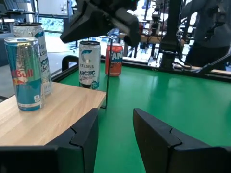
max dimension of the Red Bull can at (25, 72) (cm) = 14
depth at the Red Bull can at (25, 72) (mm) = 279
